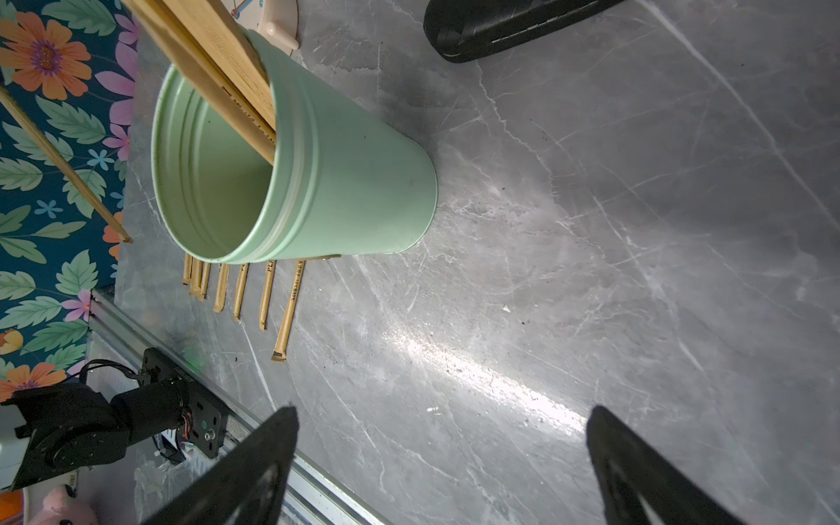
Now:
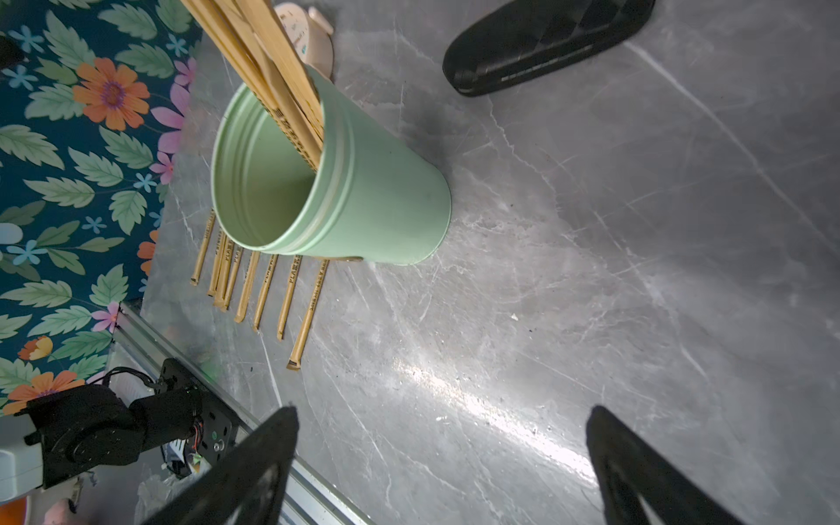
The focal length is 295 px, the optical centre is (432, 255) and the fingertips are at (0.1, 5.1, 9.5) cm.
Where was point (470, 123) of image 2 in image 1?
[457, 93]
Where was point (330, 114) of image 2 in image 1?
[283, 97]
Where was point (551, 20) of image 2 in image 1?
out of view
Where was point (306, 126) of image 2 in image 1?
[250, 118]
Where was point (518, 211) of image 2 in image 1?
[511, 195]
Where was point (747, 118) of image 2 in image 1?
[768, 90]
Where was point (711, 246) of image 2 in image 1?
[717, 235]
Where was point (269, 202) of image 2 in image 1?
[229, 195]
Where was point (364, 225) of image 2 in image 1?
[338, 223]
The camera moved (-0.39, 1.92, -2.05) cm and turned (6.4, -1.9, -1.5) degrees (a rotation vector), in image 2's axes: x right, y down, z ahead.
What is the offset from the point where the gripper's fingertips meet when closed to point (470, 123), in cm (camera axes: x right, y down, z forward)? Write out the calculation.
Match in image 1: (457, 93)
Lens distortion: small
Corrected for the turn = (457, 93) rotated by (-6.4, 1.9, 1.5) degrees = (469, 134)
Disparity in y = 134 − 123 = 11 px
Pixels from centre = 134 − 255 = -121 px
Depth = (focal length × move down − pixels from centre × move ahead) ÷ disparity = (295 × 1.92 − (-121) × (-2.05)) ÷ 11 = (566.4 − 248.05) ÷ 11 = 318.35 ÷ 11 = 28.9 cm
Right of the camera ≈ 3.7 cm
Down from the camera ≈ -12.0 cm
Offset = (right, down, depth) − fingertips = (3.7, -12.0, 28.9) − (0.1, 5.1, 9.5) = (3.6, -17.1, 19.4) cm
Between the fingers? no
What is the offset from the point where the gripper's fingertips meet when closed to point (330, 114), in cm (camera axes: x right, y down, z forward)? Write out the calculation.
Match in image 1: (283, 97)
Lens distortion: small
Corrected for the turn = (283, 97) rotated by (-6.4, 1.9, 1.5) degrees = (306, 136)
Disparity in x = 306 − 330 = -24 px
Pixels from centre = 306 − 432 = -126 px
Depth = (focal length × move right − pixels from centre × move ahead) ÷ disparity = (295 × (-0.39) − (-126) × (-2.05)) ÷ (-24) = (-115.05 − 258.3) ÷ (-24) = -373.35 ÷ (-24) = 15.6 cm
Right of the camera ≈ -5.4 cm
Down from the camera ≈ -6.9 cm
Offset = (right, down, depth) − fingertips = (-5.4, -6.9, 15.6) − (0.1, 5.1, 9.5) = (-5.5, -12.0, 6.1) cm
Between the fingers? no
